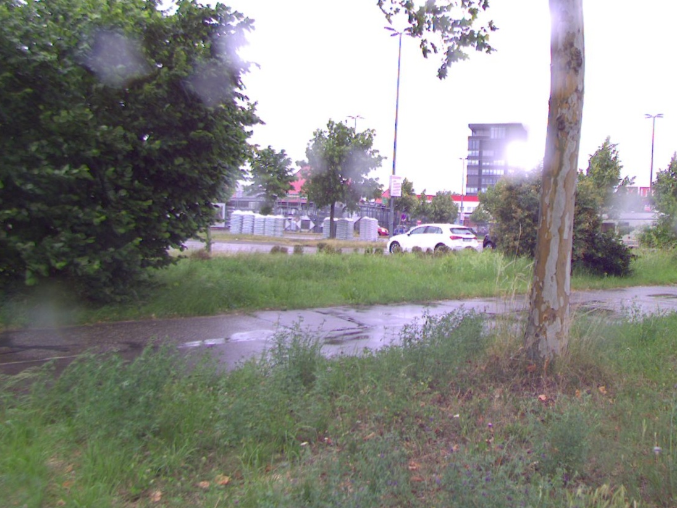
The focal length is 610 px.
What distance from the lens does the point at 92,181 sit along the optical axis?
9.30 m

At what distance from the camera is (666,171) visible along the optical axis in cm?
3557

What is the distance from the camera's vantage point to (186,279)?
12.6 metres

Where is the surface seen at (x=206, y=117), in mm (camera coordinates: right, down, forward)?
(-1844, -1866, 8987)

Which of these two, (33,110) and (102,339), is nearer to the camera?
(102,339)

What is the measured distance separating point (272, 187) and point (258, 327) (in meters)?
50.3

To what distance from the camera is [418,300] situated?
38.8 ft

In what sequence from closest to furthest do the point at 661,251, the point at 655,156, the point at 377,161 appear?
the point at 661,251
the point at 377,161
the point at 655,156

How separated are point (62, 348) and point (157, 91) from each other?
347 cm

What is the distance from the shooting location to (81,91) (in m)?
8.90

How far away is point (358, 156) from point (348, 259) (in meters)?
21.5

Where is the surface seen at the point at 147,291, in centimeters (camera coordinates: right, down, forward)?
(-305, 58, 1047)

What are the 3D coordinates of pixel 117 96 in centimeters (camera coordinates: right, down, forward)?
(-322, -224, 948)

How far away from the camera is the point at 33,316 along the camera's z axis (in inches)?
344

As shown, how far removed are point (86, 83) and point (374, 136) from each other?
28.8 m

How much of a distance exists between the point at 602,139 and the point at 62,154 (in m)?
29.2

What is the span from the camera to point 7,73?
8126 mm

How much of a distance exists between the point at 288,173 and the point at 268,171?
6.35ft

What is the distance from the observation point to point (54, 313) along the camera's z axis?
8.78m

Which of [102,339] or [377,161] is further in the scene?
[377,161]

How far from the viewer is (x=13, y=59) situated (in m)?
8.03

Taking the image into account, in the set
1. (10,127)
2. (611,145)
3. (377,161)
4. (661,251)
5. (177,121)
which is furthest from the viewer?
(377,161)

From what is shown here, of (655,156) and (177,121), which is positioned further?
(655,156)
